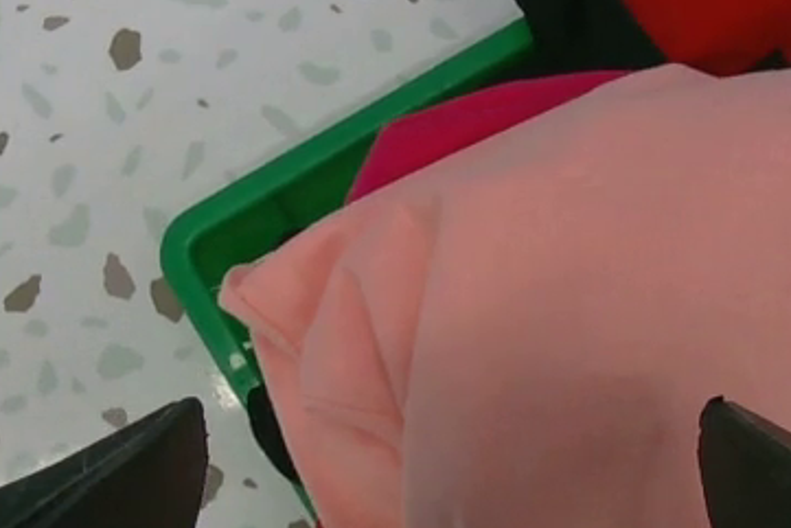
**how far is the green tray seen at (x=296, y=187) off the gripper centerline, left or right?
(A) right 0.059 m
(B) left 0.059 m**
B

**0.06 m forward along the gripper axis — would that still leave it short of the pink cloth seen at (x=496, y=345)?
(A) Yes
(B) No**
B

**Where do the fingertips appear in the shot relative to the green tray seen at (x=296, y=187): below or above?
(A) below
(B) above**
A

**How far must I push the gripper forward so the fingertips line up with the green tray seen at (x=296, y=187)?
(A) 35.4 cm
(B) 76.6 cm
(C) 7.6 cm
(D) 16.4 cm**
D

